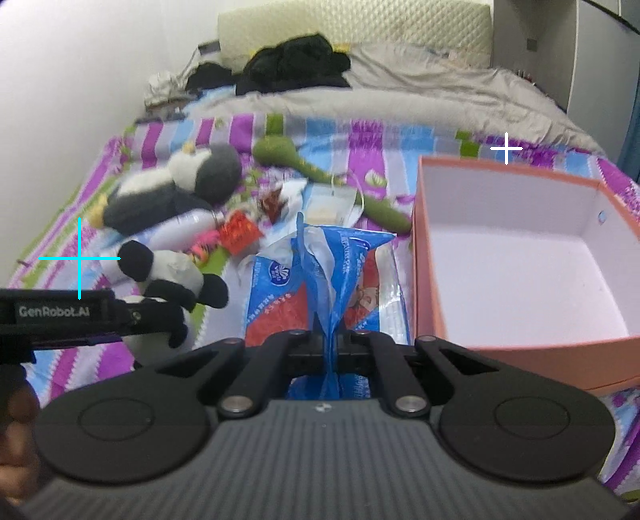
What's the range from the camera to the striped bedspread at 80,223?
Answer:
around 58.2 cm
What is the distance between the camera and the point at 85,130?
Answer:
around 105.6 cm
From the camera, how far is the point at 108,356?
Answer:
around 30.1 cm
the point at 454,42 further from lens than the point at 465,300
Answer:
yes
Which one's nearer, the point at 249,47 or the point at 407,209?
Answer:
the point at 407,209
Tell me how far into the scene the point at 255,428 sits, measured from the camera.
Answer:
around 4.8 cm
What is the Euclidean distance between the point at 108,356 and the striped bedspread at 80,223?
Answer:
around 49.5 cm
